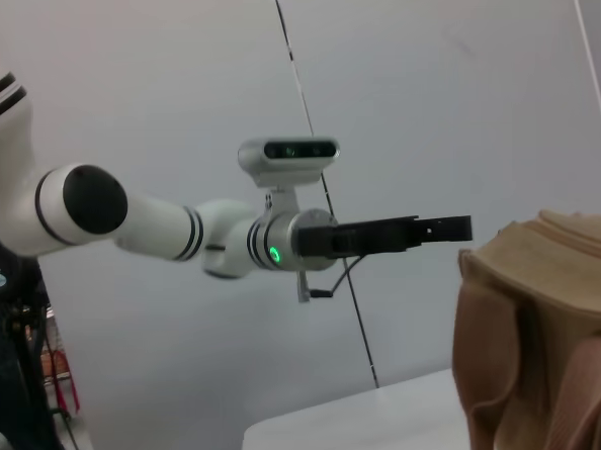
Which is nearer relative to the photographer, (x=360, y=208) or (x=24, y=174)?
(x=24, y=174)

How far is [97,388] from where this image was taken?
830 mm

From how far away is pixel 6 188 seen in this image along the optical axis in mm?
488

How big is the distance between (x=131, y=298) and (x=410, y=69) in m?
0.484

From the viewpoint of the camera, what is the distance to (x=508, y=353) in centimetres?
31.1

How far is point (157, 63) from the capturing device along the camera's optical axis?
812mm

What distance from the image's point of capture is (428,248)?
83.6cm

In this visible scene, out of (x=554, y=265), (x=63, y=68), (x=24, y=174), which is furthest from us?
(x=63, y=68)

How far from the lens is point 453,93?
2.711 ft

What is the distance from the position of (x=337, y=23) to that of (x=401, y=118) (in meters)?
0.151

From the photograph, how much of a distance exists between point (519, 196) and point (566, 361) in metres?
0.593

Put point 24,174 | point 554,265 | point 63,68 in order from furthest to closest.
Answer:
point 63,68
point 24,174
point 554,265

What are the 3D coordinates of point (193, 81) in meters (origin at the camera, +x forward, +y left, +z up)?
(0.814, 0.140, 0.189)

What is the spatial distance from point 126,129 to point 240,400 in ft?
1.289

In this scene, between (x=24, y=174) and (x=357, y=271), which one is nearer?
(x=24, y=174)

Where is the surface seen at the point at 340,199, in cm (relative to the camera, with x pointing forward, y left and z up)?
(82.8, -5.4, 3.4)

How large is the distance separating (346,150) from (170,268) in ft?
0.935

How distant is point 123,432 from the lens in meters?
0.834

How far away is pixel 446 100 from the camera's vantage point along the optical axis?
0.827m

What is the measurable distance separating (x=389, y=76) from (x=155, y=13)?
0.316 meters

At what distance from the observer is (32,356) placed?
4.959 feet

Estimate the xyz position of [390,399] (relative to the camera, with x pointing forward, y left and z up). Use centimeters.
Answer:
(77.0, -11.3, -22.1)
